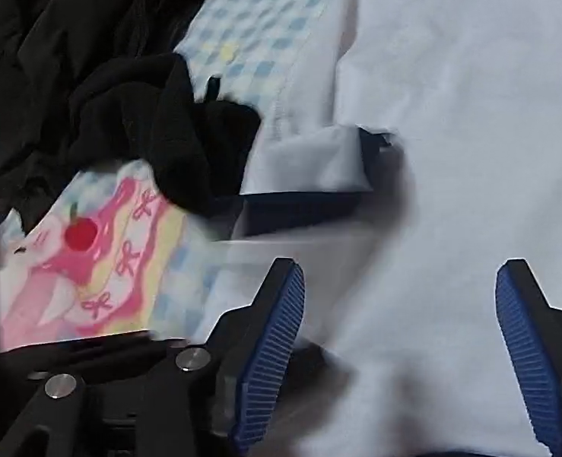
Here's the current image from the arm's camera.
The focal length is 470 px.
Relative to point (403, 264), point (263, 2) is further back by 8.6in.
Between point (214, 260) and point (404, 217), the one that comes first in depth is point (404, 217).
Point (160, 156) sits 9.3in from the camera.
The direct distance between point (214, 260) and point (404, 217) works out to 4.3in.
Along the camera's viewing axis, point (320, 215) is 7.9in out.
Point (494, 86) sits 7.6in from the camera.
